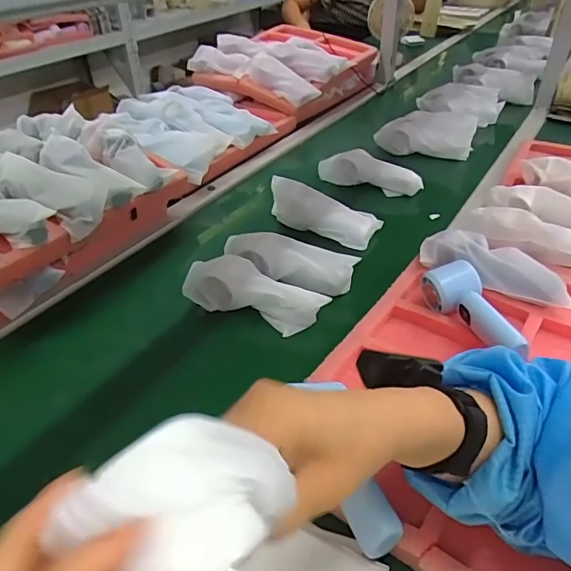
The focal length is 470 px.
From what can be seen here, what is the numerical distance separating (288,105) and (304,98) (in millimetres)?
57

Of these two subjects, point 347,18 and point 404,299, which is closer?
point 404,299

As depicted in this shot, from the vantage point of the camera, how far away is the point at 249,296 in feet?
2.00

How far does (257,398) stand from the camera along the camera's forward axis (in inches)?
10.14

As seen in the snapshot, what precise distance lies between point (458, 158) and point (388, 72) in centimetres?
57.1

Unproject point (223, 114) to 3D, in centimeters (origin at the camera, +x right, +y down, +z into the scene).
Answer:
(-13.2, -36.4, 101.2)

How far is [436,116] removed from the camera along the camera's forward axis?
3.388 feet

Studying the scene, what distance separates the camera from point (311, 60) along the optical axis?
1.14m

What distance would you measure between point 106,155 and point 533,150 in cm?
82.5

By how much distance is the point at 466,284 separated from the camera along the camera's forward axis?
0.56 m

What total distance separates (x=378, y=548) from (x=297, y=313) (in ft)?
1.00

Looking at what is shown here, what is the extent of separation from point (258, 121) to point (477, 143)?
0.53 meters

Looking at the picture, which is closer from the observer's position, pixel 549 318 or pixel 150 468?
pixel 150 468

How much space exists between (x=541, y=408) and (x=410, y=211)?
0.59 m

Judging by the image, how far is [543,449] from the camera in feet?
1.04

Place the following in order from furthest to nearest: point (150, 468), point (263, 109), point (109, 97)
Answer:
point (109, 97) > point (263, 109) > point (150, 468)

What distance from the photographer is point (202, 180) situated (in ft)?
2.98

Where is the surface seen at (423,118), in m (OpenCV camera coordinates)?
(0.297, -0.358, 1.022)

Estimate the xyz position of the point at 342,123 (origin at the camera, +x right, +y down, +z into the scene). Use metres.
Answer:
(0.146, -0.412, 1.210)

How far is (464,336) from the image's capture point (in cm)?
54.7

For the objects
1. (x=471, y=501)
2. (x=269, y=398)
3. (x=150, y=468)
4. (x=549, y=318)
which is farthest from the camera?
(x=549, y=318)

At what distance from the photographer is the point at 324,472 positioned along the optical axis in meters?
0.25

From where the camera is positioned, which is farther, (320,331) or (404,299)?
(320,331)
